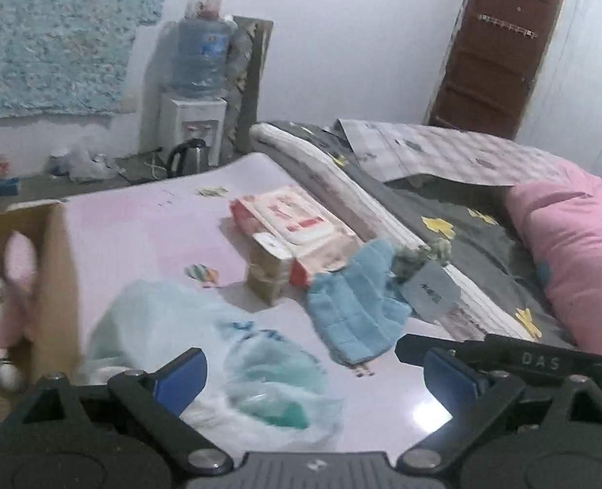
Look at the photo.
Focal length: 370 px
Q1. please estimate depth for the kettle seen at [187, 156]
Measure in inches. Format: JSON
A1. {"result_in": 58.4}

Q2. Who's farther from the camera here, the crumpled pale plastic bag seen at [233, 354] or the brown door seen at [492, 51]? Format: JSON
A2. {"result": "brown door"}

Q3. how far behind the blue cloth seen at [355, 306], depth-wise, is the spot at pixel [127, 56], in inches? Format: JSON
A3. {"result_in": 37.6}

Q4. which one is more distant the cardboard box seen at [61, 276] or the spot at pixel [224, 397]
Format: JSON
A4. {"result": "cardboard box seen at [61, 276]"}

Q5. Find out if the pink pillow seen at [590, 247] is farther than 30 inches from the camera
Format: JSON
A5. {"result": false}

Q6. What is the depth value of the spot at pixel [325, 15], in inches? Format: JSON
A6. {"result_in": 70.1}

